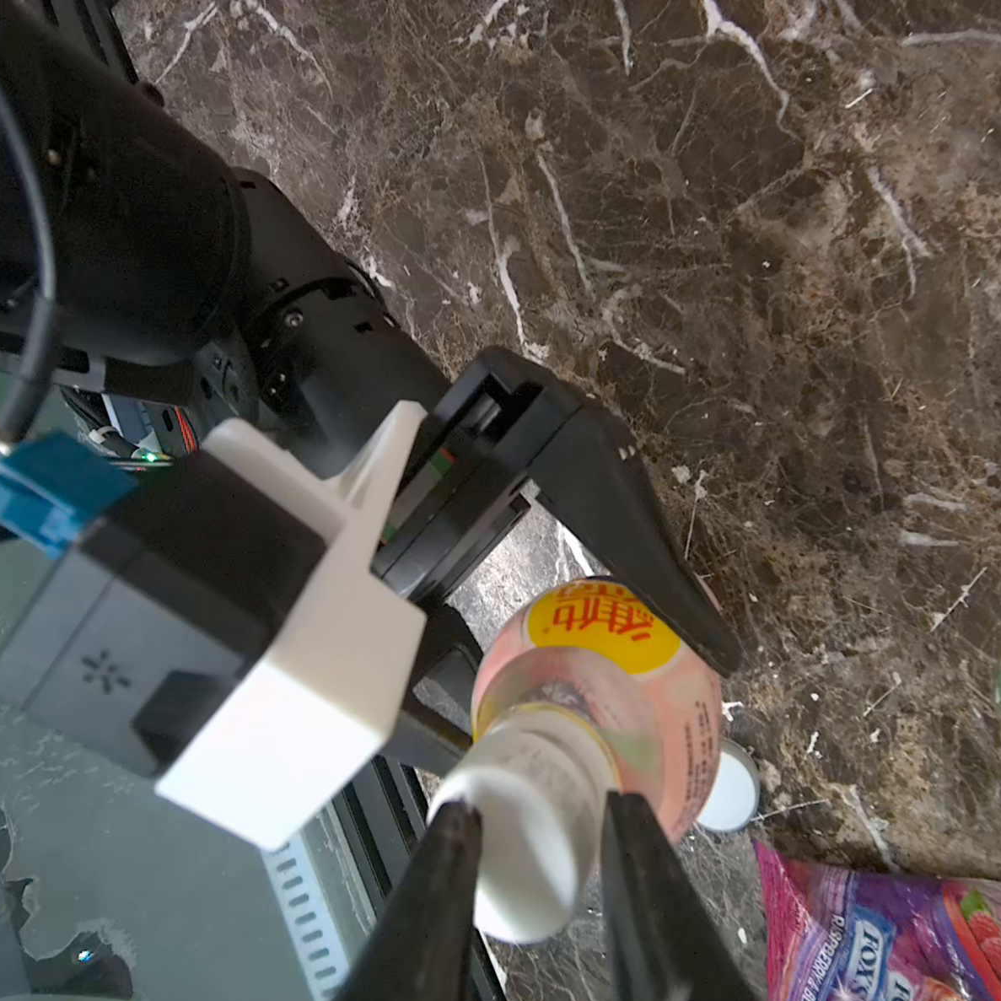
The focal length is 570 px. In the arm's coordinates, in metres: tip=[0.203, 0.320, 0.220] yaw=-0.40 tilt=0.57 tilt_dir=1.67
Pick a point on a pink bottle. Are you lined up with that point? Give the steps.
Pink bottle: at (593, 697)
Where the gripper would land: (549, 823)
Gap right in the image ~ -0.001 m
Gap up in the image ~ 0.009 m
Image right, in the arm's axes = (cos(yaw), sin(yaw)) = (cos(-0.40), sin(-0.40)) = (0.921, -0.389)
Image up, in the arm's axes = (-sin(yaw), cos(yaw)) = (0.389, 0.921)
Move = gap right * image right + gap up * image up = -0.001 * (0.921, -0.389) + 0.009 * (0.389, 0.921) = (0.003, 0.009) m
New position = tip + move = (0.203, 0.320) + (0.003, 0.009) = (0.206, 0.329) m
Distance to move = sqrt(0.003**2 + 0.009**2) = 0.009 m
Lined up (within 0.02 m)? 0.009 < 0.02, so yes
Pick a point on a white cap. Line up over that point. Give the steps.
White cap: at (734, 799)
Where the gripper would land: (549, 823)
Gap right in the image ~ 0.034 m
Gap up in the image ~ -0.078 m, ignoring height (the point only appears above the landing spot because of the viewpoint)
Image right, in the arm's axes = (cos(yaw), sin(yaw)) = (cos(-0.40), sin(-0.40)) = (0.921, -0.389)
Image up, in the arm's axes = (-sin(yaw), cos(yaw)) = (0.389, 0.921)
Move = gap right * image right + gap up * image up = 0.034 * (0.921, -0.389) + (-0.078) * (0.389, 0.921) = (0.001, -0.085) m
New position = tip + move = (0.203, 0.320) + (0.001, -0.085) = (0.204, 0.235) m
Distance to move = sqrt(0.001**2 + (-0.085)**2) = 0.085 m
Lined up already (within 0.02 m)? 0.085 >= 0.02, so no
